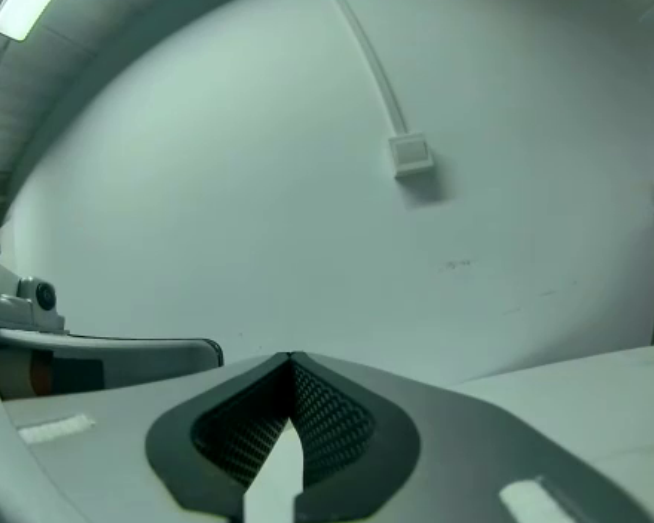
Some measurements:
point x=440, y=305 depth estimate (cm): 51.4
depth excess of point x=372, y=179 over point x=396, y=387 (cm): 43.3
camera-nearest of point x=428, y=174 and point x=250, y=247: point x=428, y=174
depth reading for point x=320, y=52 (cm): 48.4
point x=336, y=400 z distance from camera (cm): 7.2
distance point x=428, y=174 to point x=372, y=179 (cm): 13.4
